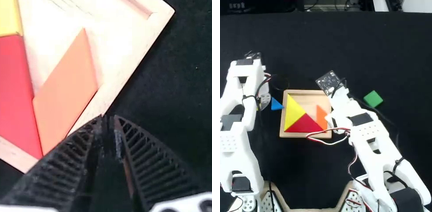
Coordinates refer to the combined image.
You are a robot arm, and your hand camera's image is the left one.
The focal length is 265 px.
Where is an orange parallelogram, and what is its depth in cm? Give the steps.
Pixel: (65, 95)
Opposite edges: (46, 79), (85, 106)
Apparent size = √((85 − 46)² + (106 − 79)²) = 47 px
Real size ≈ 2.7 cm
Depth = focal length × real size ÷ apparent size = 265 × 2.7 ÷ 47 = 15.2 cm
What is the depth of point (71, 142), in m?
0.108
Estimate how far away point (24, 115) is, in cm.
15.0
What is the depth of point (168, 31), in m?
0.164
